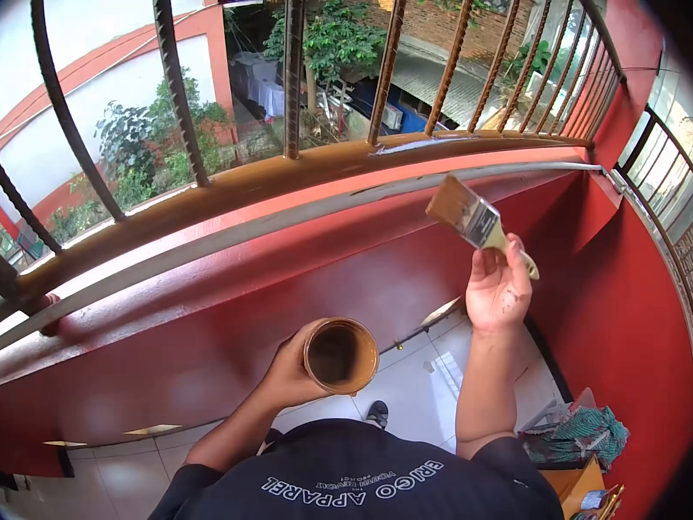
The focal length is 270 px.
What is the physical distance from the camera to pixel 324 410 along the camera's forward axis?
4.136ft

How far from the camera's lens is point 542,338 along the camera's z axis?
1384 mm

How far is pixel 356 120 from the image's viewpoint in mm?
6131

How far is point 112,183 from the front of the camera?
3769 millimetres

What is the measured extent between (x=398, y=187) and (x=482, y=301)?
0.19 m

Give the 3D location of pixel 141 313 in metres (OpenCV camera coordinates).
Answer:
(-0.236, 0.061, 0.238)

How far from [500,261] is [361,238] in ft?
0.62

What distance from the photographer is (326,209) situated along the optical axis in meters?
0.31

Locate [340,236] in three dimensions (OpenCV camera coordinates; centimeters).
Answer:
(-0.7, -2.9, 32.9)

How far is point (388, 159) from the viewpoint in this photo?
0.30 metres

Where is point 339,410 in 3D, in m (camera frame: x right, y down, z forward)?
(-0.021, 0.798, 1.254)

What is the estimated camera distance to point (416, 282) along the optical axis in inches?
65.46

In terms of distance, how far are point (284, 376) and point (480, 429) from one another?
29.8 cm

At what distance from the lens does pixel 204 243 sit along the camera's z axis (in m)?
0.26

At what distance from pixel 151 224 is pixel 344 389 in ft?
0.89

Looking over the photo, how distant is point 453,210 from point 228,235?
0.784 ft

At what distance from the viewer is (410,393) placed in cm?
136.9
